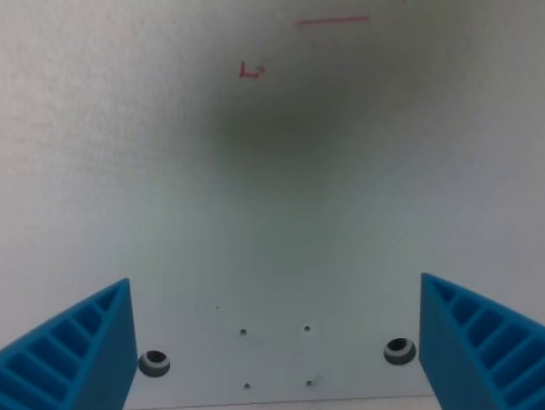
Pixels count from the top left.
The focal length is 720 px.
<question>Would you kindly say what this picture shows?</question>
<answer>It shows a nearly empty pale surface seen from above, with blue gripper fingers at the lower corners.</answer>
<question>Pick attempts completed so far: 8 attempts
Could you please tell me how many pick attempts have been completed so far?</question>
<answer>8 attempts</answer>
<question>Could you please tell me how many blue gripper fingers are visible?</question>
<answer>Two</answer>
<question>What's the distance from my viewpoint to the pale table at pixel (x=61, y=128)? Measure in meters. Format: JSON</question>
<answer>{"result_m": 0.358}</answer>
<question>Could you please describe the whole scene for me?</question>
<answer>The camera looks down on a pale, mostly bare surface with a soft dark shadow on it and a few red marks near the top. Two blue, ribbed gripper fingers reach in from the lower left and lower right corners. Near the bottom edge of the surface there are some small dark holes and two larger round fittings.</answer>
